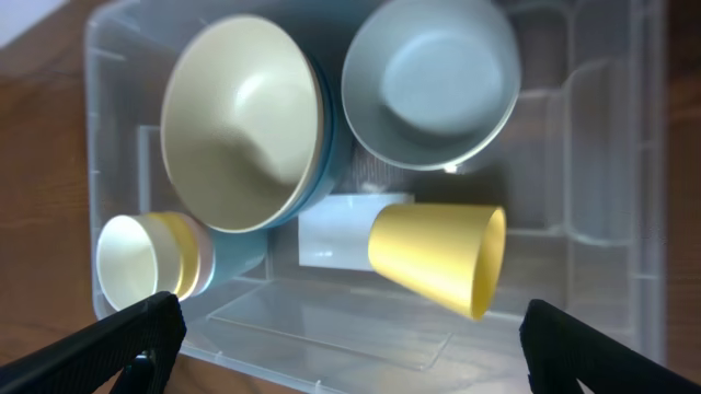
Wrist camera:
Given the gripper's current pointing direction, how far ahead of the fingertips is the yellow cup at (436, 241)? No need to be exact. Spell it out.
thirteen centimetres
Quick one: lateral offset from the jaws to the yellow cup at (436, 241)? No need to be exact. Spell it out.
right by six centimetres
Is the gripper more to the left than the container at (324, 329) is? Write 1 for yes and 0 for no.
0
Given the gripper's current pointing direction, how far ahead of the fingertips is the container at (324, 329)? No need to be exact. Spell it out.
twenty centimetres
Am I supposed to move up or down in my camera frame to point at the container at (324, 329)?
down
